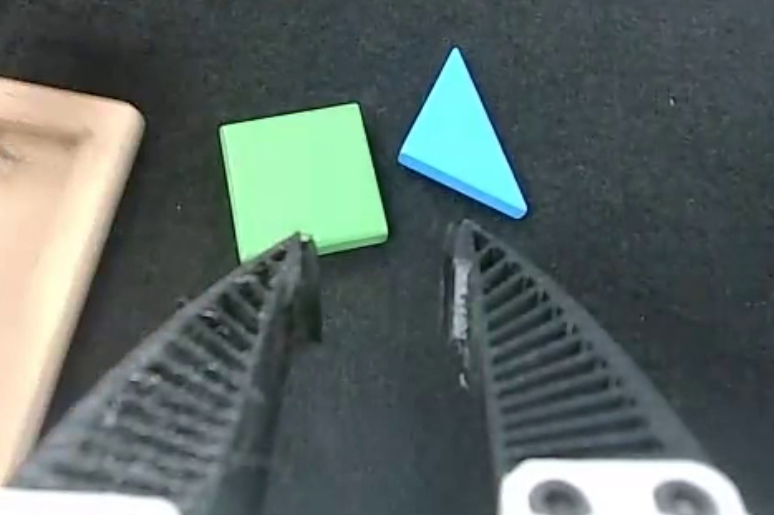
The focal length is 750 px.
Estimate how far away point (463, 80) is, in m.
0.194
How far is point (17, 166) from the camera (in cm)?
18.6
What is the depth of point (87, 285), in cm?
17.8
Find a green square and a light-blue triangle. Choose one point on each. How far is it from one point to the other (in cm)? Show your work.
Green square: pixel (300, 176), depth ≈ 18.2 cm
Light-blue triangle: pixel (451, 144), depth ≈ 18.8 cm
Gap across the image ≈ 3.8 cm
Depth gap = 18.8 − 18.2 = 0.6 cm
Distance = √(gap across the image² + depth gap²) = √(3.8² + 0.6²) = 3.8 cm
